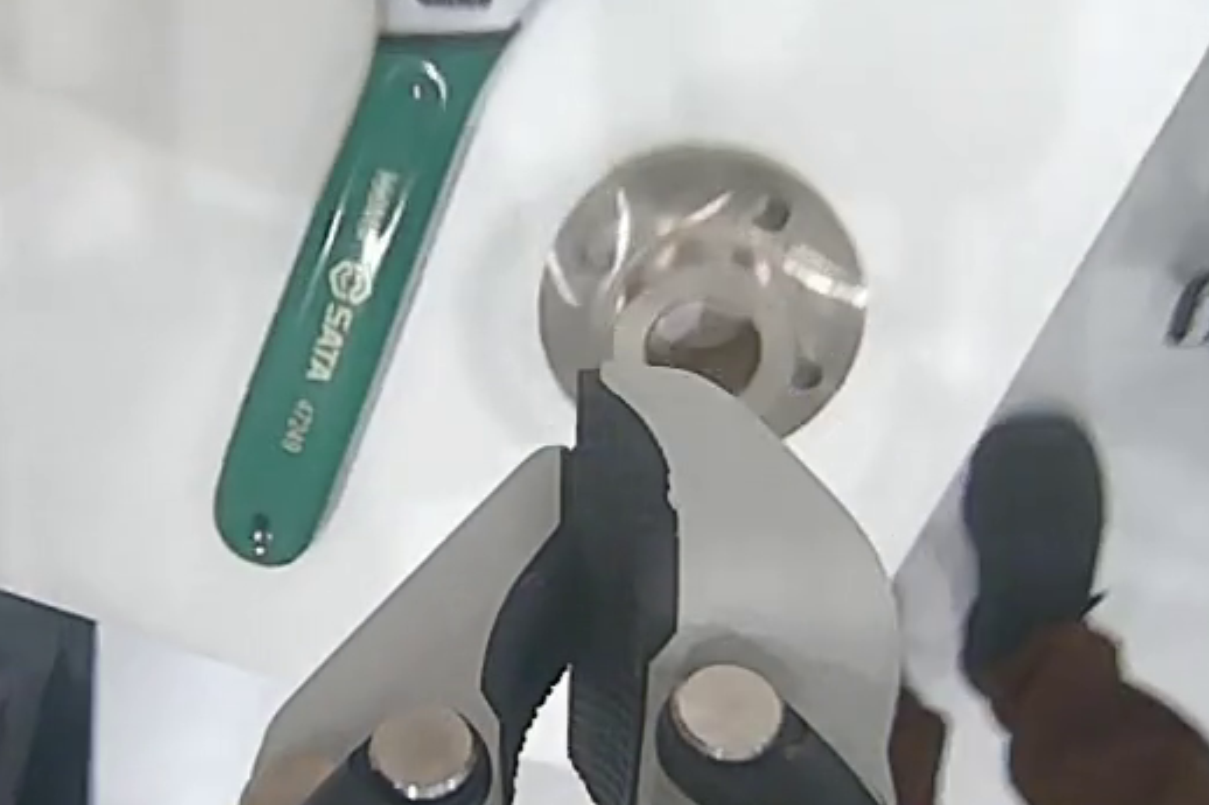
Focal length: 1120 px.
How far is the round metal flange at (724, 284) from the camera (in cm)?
19.2
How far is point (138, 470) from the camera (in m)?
0.228
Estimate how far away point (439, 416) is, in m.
0.216
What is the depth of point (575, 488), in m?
0.121
